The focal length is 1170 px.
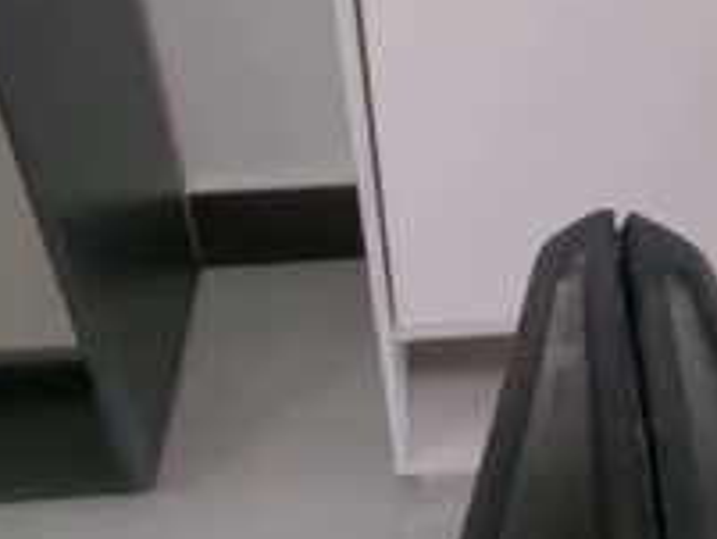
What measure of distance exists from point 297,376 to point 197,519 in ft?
0.326

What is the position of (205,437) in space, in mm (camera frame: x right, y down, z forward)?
(-74, 84, 596)

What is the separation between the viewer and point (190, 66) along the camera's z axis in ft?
2.089

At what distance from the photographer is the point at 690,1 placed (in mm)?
402

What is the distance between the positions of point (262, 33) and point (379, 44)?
220 mm

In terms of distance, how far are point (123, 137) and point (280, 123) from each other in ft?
0.368

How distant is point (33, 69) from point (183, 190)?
22.0 centimetres

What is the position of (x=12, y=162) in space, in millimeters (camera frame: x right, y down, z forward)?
(-125, -39, 452)

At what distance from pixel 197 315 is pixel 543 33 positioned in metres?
0.317

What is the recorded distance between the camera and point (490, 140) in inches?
17.31

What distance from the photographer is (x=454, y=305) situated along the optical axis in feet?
1.602

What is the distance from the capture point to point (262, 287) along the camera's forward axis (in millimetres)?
682

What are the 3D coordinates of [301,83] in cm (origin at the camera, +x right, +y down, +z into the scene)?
(-2.8, -10.0, 64.2)

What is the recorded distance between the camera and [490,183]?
0.451m

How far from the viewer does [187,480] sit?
57.7 centimetres

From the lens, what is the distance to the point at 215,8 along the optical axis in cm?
61.7

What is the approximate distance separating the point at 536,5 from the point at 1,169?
20.6 centimetres

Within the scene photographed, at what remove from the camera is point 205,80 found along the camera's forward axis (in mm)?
642
